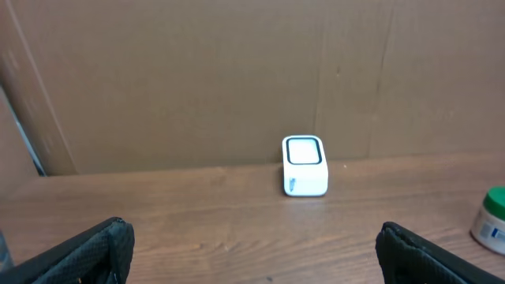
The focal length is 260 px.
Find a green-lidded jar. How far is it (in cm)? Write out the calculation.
Location: (488, 229)
Edge pixels: (488, 192), (488, 247)
Size in pixels = 247 - 192 = 55 px
Physical size: about 8.6 cm
Depth = focal length * physical size / size in pixels = 260 * 8.6 / 55 = 40.7 cm
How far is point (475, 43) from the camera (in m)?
0.555
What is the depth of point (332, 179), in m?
0.592
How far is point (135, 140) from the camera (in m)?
0.670
